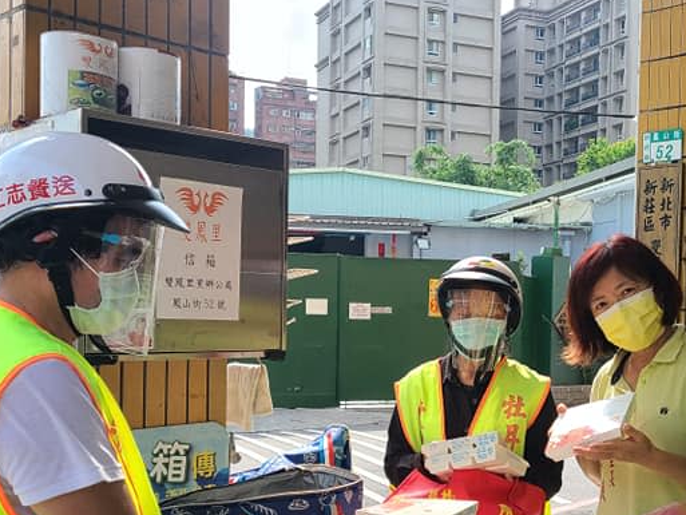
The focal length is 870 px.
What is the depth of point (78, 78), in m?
2.338
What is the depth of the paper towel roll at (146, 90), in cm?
247.1
